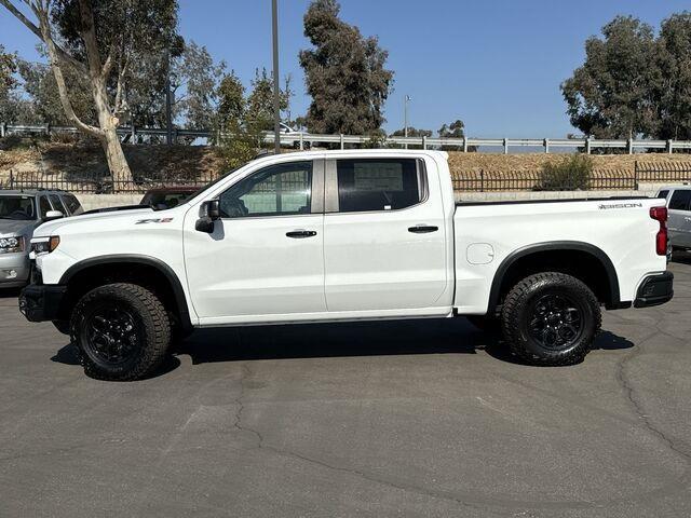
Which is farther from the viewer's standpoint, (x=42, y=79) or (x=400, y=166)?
(x=42, y=79)

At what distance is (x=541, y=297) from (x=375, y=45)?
3694 centimetres

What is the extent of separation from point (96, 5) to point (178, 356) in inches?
756

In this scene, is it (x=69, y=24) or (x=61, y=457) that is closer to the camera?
(x=61, y=457)

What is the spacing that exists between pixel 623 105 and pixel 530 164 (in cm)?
1600

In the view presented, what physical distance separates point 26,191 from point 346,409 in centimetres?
963

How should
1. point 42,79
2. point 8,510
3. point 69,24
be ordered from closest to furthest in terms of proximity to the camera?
point 8,510
point 69,24
point 42,79

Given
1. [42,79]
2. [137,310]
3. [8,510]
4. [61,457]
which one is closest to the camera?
[8,510]

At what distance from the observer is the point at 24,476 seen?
409cm

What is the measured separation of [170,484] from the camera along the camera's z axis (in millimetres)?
3947

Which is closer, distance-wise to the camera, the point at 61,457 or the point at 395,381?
the point at 61,457

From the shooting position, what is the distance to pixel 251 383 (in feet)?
19.7

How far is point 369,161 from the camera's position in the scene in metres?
6.27

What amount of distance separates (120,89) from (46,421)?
20280mm

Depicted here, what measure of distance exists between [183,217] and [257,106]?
21.4m

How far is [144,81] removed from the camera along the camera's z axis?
31766mm

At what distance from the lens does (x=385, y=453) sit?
4355 millimetres

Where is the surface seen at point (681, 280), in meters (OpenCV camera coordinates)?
(6.26, 0.39, 12.35)

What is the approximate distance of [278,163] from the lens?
20.3 ft

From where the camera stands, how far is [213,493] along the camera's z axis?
3.82 meters

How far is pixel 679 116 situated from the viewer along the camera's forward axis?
1657 inches

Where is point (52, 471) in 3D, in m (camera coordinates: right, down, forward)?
(-1.84, 1.33, 4.17)

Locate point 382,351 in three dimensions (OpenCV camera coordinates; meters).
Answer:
(0.40, 1.00, 7.15)
